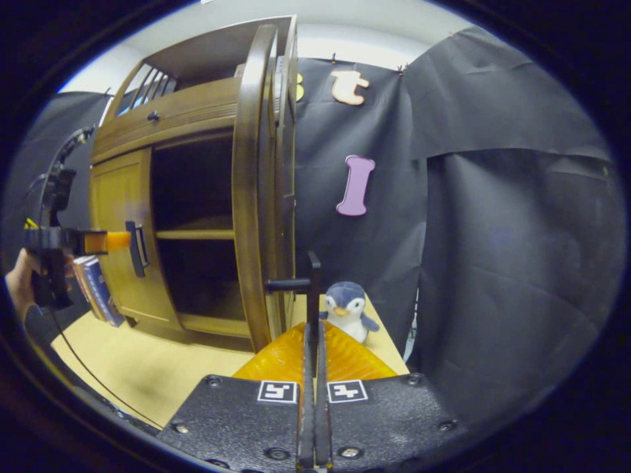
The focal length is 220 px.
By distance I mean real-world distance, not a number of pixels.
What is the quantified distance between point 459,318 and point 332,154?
89.0 cm

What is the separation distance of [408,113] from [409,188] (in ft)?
1.47

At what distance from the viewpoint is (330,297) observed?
0.47 m

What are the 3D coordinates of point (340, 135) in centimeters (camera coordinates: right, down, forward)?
(11.2, -50.3, 82.5)

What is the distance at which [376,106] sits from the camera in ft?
2.62

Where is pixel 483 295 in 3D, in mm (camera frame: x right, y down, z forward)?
(515, 201, 467)

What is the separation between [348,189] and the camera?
878mm

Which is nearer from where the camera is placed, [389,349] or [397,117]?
[389,349]

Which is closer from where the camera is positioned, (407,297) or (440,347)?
(440,347)

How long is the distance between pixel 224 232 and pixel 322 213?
23.59 inches

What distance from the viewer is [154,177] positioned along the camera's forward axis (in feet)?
1.11

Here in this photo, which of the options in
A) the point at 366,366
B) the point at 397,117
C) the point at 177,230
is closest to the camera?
the point at 366,366

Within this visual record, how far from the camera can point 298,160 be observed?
85.3 centimetres

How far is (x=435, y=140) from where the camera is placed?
630mm

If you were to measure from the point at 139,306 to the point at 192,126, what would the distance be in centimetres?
54.0

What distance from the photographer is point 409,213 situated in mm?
903

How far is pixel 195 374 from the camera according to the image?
37.0 centimetres
